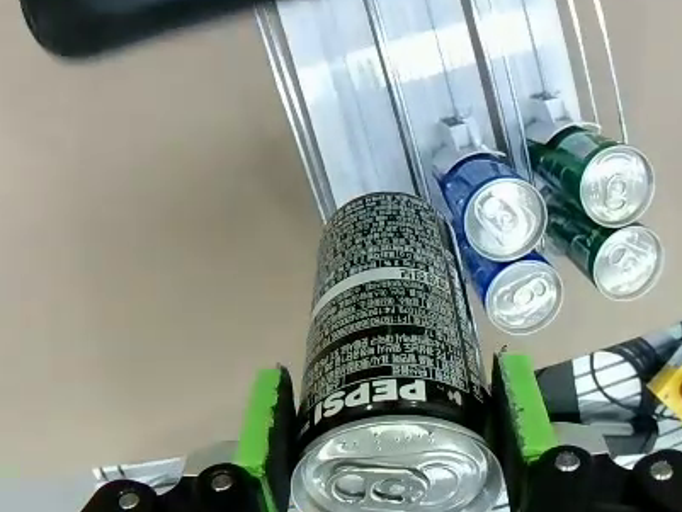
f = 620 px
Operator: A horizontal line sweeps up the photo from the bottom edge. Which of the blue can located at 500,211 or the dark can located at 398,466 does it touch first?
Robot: The dark can.
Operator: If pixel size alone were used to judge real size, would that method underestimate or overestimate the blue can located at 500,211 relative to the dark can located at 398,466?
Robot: Underestimate.
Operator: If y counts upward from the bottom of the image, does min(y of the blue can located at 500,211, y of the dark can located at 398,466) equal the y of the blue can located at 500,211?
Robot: No.
